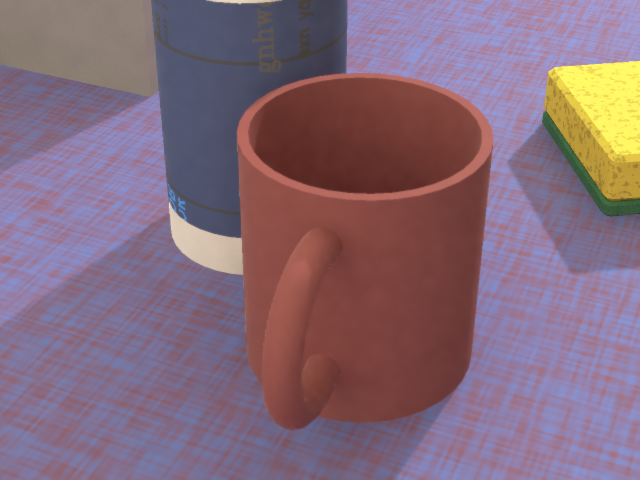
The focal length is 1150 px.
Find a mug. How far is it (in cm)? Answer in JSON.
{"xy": [370, 244], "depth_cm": 29.1}
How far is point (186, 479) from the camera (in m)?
0.308
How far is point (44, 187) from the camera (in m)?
0.428
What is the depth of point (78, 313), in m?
0.367
